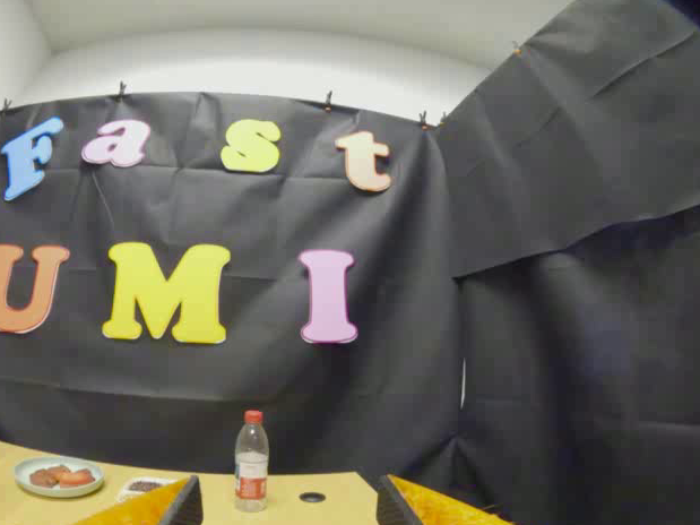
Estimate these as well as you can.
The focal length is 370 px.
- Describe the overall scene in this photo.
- A light wooden table stands in front of black cloth hung as a backdrop, with colourful cut-out letters fixed to it. On the table are a plate of reddish-brown food, a small dish with dark contents and a clear plastic bottle. Two orange-yellow gripper fingers reach in from the bottom edge.
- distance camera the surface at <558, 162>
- 0.790 metres
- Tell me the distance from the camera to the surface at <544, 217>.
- 0.835 metres
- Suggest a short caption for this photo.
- Robot gripper facing a tabletop and black backdrop
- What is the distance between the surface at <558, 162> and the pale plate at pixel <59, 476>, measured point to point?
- 1.410 metres
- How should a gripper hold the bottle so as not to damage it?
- Gently around its body, kept upright
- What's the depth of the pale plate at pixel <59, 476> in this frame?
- 0.418 metres
